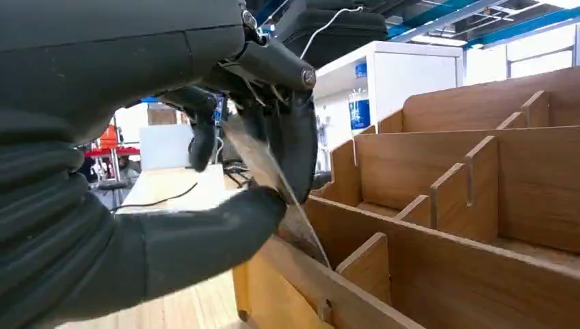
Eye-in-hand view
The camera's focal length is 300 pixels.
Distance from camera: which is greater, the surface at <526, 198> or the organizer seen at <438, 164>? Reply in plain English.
Farther: the organizer seen at <438, 164>

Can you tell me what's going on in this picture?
A black robotic hand holds a thin, flat piece over a wooden organizer divided into compartments, with a busy workspace in the background.

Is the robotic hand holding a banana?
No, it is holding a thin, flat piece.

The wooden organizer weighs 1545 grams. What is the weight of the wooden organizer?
The wooden organizer weighs 1545 grams.

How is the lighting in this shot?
Bright, with washed-out windows.

